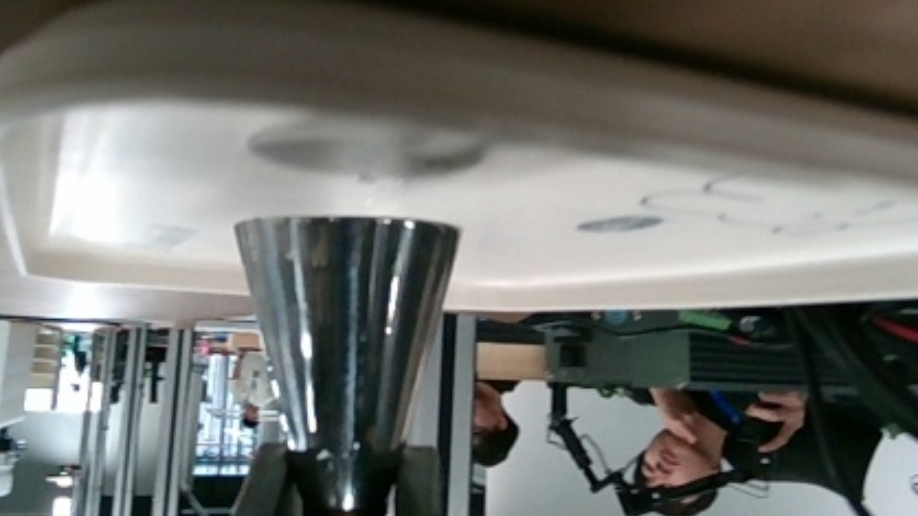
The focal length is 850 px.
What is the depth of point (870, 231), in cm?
21.2
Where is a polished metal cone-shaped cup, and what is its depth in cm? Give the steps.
Position in the image: (350, 288)
Edge pixels: (348, 218), (348, 510)
Size in pixels = 510 - 218 = 292 px
Physical size ~ 4.8 cm
Depth = focal length * physical size / size in pixels = 850 * 4.8 / 292 = 14.0 cm
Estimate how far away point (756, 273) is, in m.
0.269
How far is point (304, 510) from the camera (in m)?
0.143
